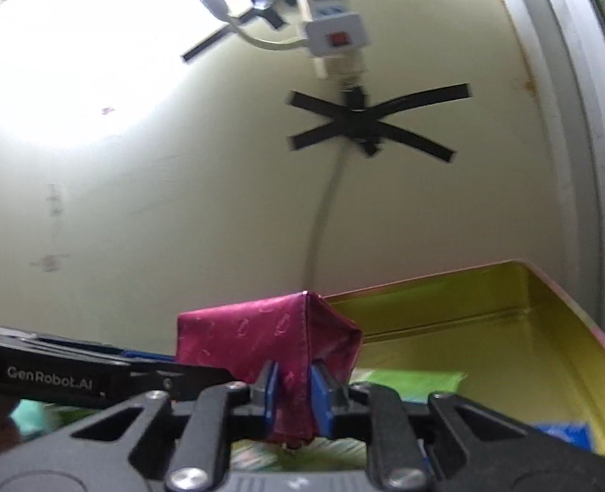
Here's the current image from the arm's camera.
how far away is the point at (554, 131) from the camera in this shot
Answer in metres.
Estimated at 0.374 metres.
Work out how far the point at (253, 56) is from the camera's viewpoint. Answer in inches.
The camera is 16.1 inches from the point at (253, 56).
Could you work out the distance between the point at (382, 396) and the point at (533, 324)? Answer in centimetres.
Best guess: 31.7 centimetres.
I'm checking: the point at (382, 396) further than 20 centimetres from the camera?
No
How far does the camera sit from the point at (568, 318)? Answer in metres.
The point at (568, 318) sits about 0.224 metres away.
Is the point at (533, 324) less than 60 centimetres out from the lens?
Yes
